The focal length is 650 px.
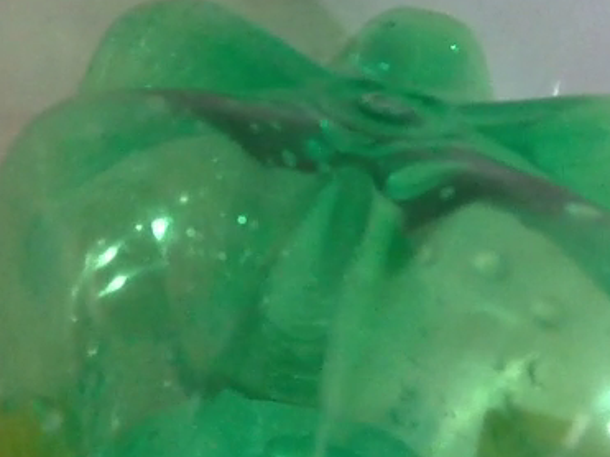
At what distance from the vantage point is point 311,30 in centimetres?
8.1

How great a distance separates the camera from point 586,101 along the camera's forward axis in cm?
8.1

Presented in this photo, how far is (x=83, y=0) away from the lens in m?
0.082

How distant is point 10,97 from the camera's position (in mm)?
91

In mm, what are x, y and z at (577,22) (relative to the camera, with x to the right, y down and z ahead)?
(32, -24, 76)

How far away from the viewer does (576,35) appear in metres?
0.077

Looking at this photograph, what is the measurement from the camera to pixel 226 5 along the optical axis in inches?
3.17

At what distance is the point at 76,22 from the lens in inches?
3.31

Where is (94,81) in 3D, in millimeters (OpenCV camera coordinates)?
(-29, -21, 88)

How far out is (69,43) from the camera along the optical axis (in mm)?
86

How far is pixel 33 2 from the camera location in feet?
0.273
